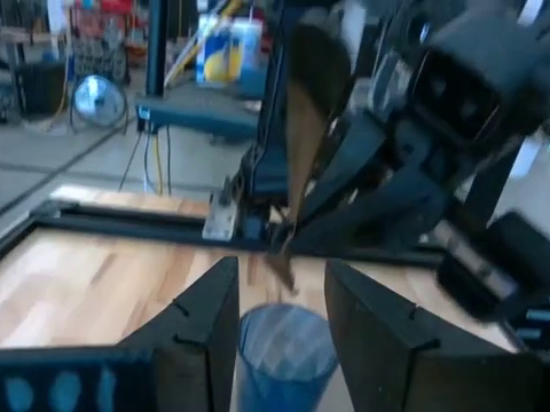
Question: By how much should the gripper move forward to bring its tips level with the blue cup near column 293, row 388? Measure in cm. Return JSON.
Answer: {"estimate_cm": 11.4}

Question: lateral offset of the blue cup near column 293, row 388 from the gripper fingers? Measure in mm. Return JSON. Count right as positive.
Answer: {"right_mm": 19}

